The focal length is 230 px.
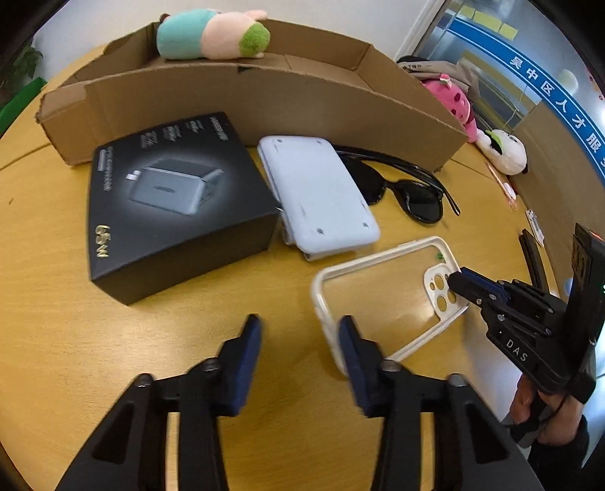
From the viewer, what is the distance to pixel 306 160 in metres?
0.161

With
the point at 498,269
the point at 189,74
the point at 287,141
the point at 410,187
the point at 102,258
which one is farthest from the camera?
the point at 498,269

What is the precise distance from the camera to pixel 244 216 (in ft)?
0.347

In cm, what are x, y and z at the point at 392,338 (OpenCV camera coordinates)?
(6.6, 5.6, 14.9)

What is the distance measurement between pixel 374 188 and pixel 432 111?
0.194 meters

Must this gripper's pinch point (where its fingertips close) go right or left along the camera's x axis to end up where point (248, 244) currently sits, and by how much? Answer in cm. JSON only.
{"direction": "left", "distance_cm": 2.8}

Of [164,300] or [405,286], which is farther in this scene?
[405,286]

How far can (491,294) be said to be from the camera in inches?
5.41

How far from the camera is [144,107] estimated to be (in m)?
0.107

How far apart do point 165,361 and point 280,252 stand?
0.328ft

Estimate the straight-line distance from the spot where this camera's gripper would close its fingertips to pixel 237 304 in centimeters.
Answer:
3.7

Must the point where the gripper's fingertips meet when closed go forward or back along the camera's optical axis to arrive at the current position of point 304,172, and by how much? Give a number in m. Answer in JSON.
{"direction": "forward", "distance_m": 0.025}

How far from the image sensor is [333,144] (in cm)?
19.5

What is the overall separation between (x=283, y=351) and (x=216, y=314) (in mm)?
44

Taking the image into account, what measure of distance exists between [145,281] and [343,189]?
0.139 metres

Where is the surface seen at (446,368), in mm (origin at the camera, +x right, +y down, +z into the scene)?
(123, 91, 150)

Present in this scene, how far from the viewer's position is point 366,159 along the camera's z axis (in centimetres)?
19.2

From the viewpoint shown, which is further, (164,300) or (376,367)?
(164,300)

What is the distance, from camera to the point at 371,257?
0.541 ft

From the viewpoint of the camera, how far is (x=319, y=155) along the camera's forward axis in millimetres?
169

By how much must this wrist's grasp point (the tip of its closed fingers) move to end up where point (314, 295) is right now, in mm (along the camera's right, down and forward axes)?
(10, -13, 10)

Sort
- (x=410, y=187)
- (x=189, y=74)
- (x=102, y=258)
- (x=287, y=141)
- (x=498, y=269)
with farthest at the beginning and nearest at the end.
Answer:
(x=498, y=269), (x=410, y=187), (x=287, y=141), (x=189, y=74), (x=102, y=258)

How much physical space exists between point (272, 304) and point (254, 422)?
72 mm

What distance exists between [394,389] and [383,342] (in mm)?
87

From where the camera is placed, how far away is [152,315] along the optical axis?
0.373 ft

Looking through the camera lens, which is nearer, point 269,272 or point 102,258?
point 102,258

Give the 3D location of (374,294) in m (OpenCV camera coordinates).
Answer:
(0.054, 0.024, 0.160)
